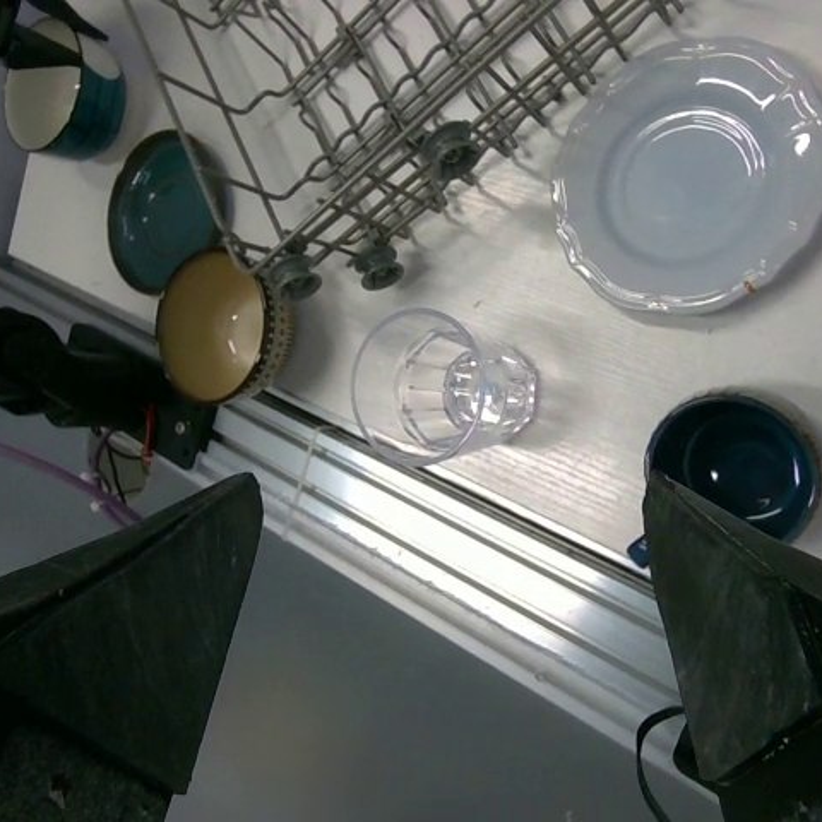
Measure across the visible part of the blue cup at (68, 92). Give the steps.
Real span ~ 10.8 cm
Endpoints: (36, 152), (97, 41)
Apparent span = sqrt((97 - 36)**2 + (152 - 41)**2) = 127 px
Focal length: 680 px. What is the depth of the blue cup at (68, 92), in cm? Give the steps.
Depth = focal length * real span / apparent span = 680 * 10.8 / 127 = 57.8 cm
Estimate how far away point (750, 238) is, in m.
0.35
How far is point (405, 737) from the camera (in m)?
0.46
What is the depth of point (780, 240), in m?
0.34
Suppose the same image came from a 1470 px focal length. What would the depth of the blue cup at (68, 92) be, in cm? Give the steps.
Depth = focal length * real span / apparent span = 1470 * 10.8 / 127 = 125.0 cm
